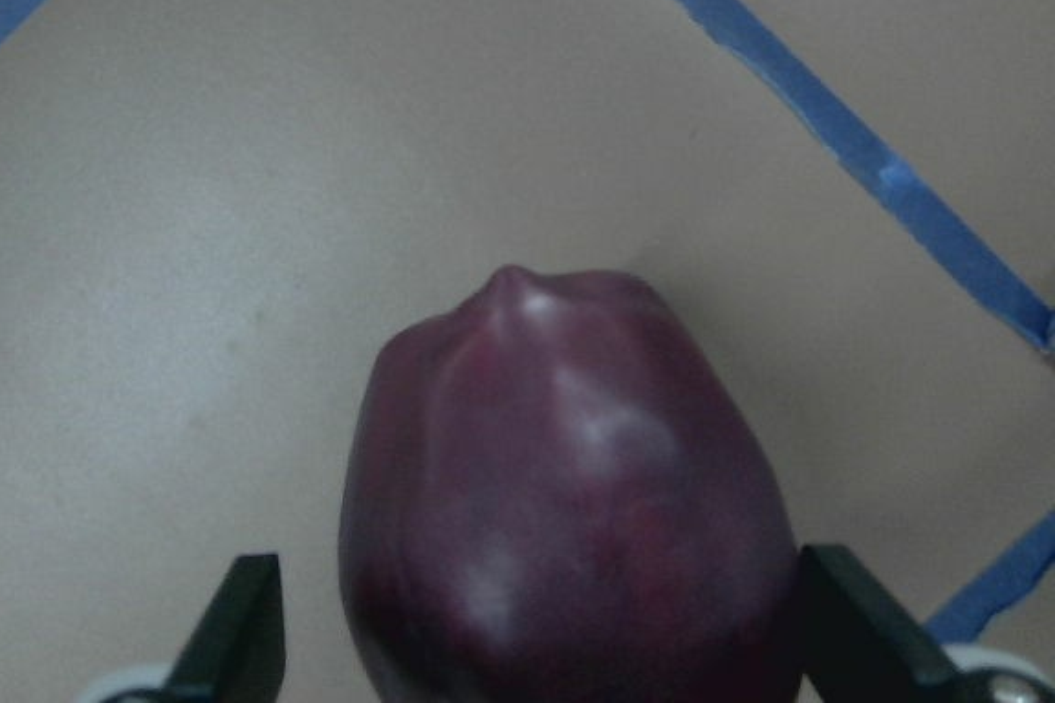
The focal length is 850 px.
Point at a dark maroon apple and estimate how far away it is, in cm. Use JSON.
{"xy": [565, 533], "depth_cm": 12.8}
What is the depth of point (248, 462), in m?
0.191
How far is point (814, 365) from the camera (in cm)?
18.1
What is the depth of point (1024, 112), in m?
0.180
